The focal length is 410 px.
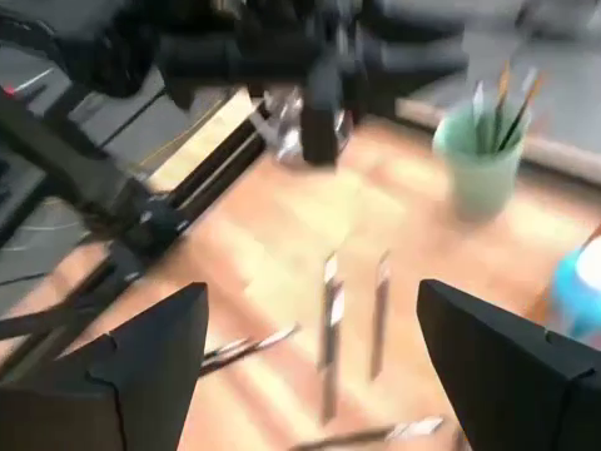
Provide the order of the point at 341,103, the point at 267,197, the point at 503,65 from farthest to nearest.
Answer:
the point at 503,65
the point at 267,197
the point at 341,103

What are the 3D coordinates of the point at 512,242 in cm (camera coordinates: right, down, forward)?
(22.5, 1.8, 44.0)

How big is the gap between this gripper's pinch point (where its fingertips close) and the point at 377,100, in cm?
19.0

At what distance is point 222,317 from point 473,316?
1.543 ft

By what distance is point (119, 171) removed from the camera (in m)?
0.558

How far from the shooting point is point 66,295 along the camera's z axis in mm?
631

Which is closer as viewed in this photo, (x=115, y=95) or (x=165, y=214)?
(x=115, y=95)

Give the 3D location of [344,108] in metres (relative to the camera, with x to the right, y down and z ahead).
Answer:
(0.027, -0.073, 0.253)

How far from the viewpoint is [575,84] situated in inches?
61.13

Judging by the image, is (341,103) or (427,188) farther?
(427,188)

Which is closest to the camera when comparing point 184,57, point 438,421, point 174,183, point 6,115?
point 184,57

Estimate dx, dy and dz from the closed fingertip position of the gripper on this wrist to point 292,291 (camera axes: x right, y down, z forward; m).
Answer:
(-0.016, 0.063, 0.396)

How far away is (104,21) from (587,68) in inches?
72.27

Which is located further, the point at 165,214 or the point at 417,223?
the point at 165,214

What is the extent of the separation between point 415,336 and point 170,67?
337 millimetres

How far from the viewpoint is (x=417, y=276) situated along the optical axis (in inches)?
18.01

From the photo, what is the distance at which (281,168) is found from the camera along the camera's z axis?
642 millimetres

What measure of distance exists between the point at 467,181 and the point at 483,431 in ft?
1.196

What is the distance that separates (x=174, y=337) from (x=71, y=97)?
923 mm

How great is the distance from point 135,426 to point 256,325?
0.444m

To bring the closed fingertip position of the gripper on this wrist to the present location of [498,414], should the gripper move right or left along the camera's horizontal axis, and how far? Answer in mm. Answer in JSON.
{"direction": "right", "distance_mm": 31}

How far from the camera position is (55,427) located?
4.4 centimetres

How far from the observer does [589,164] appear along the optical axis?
44.7 cm

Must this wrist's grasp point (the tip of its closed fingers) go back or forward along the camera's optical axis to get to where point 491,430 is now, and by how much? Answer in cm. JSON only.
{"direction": "back", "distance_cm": 3.1}

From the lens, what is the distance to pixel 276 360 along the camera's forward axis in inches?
18.17

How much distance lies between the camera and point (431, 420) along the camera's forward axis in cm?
37.4

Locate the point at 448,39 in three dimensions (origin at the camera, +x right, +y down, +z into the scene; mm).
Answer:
(103, -129, 286)
